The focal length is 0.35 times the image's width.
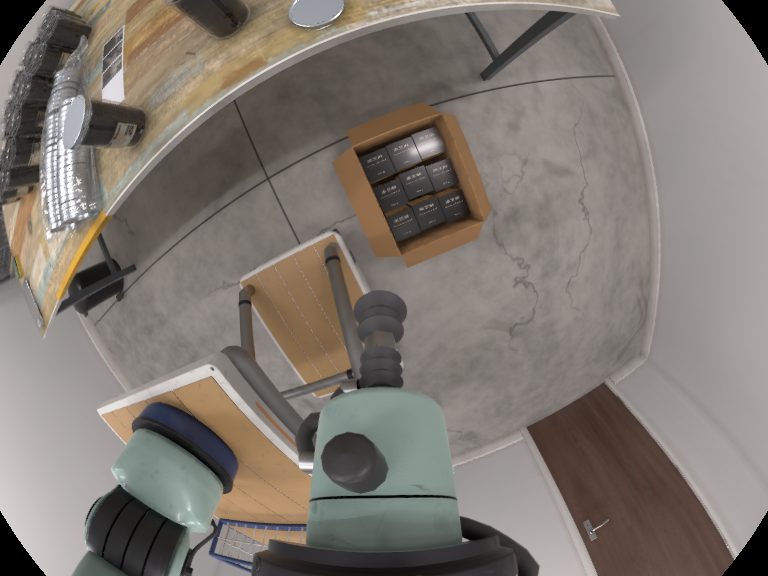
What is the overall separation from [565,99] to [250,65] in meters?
1.44

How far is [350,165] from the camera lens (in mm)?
820

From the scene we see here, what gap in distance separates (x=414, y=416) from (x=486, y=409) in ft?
6.01

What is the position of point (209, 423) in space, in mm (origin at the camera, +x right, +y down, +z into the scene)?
(-221, 172, 258)

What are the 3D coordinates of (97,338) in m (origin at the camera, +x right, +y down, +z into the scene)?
(-2.380, 0.420, 1.269)

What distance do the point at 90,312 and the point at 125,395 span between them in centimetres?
220.6

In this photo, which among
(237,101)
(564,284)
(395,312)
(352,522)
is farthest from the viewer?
(564,284)

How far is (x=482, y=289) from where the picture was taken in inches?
49.67

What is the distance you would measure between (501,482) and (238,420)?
6.265 feet

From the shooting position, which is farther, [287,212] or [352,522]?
[287,212]

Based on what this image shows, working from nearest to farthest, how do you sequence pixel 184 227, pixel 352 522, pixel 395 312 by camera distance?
pixel 352 522, pixel 395 312, pixel 184 227

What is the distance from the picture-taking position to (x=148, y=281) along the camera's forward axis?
1.17 metres

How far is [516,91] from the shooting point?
2.992ft

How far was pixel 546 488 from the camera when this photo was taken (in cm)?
116.9

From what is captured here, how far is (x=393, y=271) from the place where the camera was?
1.21 meters

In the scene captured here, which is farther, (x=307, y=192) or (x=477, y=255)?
(x=477, y=255)

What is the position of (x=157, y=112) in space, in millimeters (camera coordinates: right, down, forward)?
(-417, -323, 288)

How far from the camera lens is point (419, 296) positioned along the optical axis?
1.26 meters

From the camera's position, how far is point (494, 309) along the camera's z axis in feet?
4.28

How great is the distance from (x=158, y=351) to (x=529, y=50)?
2.85 meters

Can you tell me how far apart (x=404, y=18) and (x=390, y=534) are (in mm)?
535

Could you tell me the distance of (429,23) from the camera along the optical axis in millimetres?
786

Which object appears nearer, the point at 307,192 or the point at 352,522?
the point at 352,522
